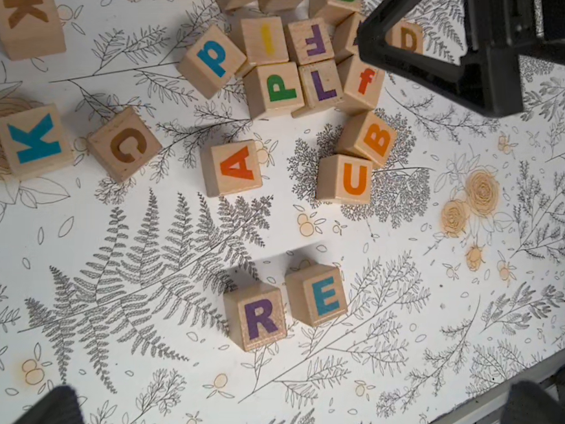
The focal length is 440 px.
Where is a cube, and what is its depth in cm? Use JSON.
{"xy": [123, 145], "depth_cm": 24.4}
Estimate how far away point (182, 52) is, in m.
0.29
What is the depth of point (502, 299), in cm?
39.0
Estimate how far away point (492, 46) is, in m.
0.14
